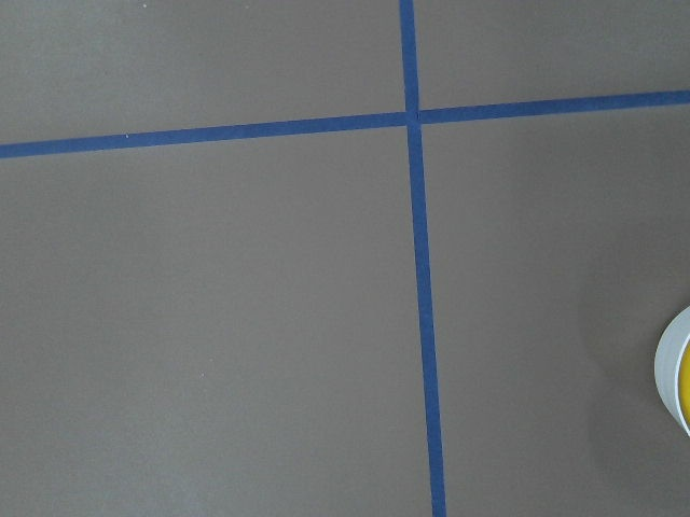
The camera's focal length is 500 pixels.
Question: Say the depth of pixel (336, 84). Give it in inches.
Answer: around 13.9 in

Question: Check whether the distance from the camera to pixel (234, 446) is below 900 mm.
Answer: yes

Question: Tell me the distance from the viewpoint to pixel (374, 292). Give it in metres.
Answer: around 0.357 m

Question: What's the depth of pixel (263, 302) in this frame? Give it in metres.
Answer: around 0.361 m

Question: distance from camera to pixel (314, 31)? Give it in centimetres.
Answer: around 35.4 cm

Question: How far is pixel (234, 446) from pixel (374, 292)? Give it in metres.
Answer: around 0.152 m

